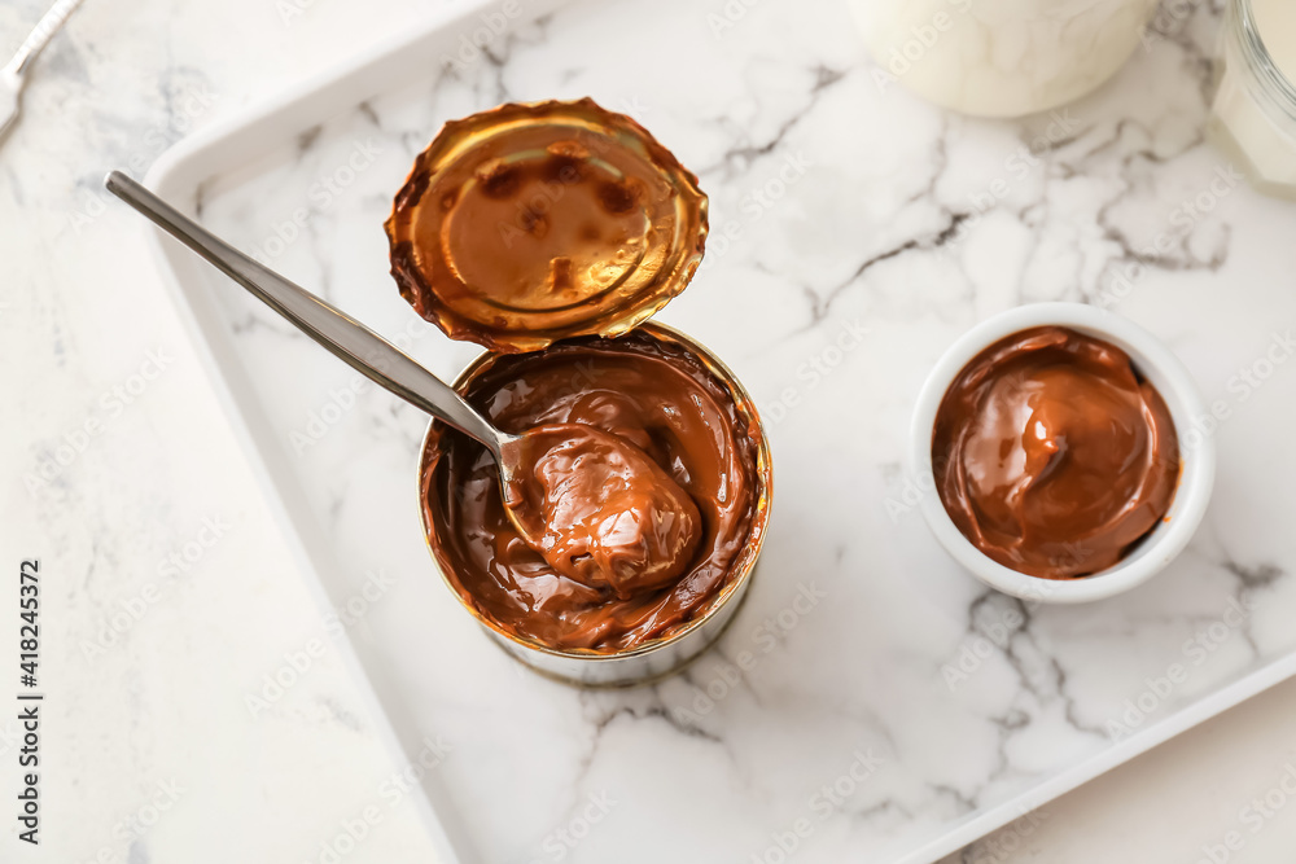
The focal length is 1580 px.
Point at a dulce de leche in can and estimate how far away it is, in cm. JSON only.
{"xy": [578, 394], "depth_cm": 35.8}
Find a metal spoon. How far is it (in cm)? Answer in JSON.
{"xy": [333, 330], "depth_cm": 33.8}
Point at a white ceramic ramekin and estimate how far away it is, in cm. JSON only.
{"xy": [1155, 373], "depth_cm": 35.3}
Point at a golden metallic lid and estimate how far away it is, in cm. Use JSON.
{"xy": [544, 226], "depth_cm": 35.1}
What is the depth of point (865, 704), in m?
0.373
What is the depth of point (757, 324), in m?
0.387
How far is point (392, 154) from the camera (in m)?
0.398
